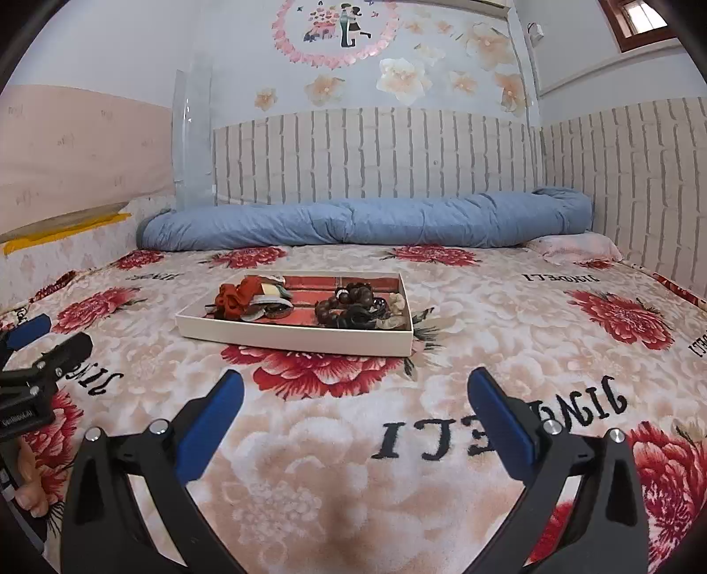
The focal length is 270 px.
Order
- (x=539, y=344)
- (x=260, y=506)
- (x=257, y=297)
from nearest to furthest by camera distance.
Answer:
(x=260, y=506), (x=539, y=344), (x=257, y=297)

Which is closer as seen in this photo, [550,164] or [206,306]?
[206,306]

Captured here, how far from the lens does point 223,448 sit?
0.579 feet

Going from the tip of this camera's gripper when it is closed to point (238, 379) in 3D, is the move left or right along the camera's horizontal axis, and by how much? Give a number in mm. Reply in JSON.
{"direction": "left", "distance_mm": 51}

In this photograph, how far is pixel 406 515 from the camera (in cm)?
12.6

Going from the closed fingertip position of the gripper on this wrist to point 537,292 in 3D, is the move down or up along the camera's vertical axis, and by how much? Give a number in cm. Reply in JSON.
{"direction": "up", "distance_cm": 3.0}

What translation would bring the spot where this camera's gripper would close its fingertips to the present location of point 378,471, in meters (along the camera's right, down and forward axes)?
(0.017, 0.095, 0.036)

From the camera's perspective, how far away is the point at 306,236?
3.064 ft

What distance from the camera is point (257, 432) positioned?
0.658ft

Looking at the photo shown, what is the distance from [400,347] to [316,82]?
4.598 feet

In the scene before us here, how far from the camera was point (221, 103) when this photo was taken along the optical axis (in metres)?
1.13

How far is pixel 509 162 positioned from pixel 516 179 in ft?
0.34

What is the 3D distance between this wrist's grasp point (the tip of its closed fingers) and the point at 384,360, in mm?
196

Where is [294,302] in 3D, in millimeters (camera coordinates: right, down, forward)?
(-104, 22, 465)

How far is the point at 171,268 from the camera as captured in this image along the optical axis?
0.72m

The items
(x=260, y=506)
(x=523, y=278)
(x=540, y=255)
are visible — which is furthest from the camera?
(x=540, y=255)

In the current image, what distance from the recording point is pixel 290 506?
0.433 feet

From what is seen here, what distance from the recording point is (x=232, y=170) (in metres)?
1.27

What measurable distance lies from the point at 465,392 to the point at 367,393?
0.328 ft

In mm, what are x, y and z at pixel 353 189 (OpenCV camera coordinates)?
(-3, -496, 1288)

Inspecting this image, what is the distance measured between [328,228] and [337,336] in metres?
0.67

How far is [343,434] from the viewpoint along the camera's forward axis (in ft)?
0.68

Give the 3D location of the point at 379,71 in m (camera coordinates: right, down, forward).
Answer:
(0.128, -1.113, 1.056)

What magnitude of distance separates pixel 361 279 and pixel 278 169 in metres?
1.03

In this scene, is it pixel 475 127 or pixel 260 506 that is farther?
pixel 475 127

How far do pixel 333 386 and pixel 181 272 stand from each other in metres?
0.66

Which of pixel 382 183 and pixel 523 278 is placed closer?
pixel 523 278
